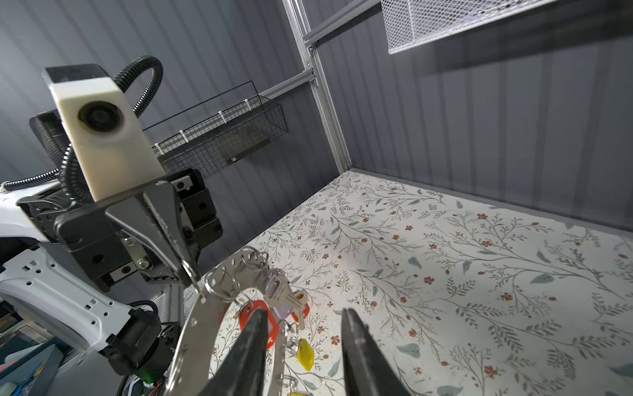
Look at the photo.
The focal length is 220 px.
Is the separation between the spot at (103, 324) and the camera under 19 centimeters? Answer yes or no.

no

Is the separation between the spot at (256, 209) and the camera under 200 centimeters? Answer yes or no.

yes

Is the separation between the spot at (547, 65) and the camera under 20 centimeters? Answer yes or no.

no

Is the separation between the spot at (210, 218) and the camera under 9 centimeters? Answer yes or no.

no

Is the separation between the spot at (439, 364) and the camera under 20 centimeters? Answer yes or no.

no

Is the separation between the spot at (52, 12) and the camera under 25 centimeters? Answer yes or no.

no

